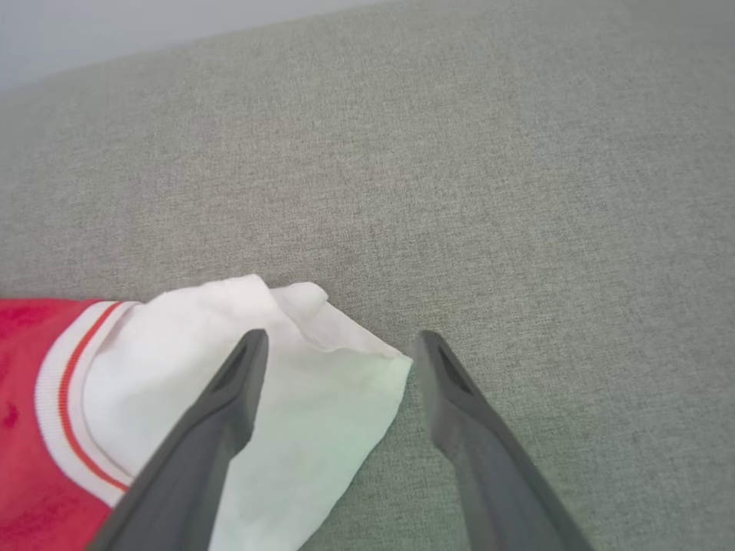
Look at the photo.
how much farther the surface at [566, 36] is than the surface at [583, 488] (mm) = 113
how much farther the surface at [93, 187] is than the surface at [576, 294] (mm) = 32
how much farther the surface at [504, 187] is than the surface at [287, 295] (mm) = 52
the surface at [636, 500] camera distance (mm) = 141
dist the surface at [576, 294] to the surface at [566, 36] (mm) = 190
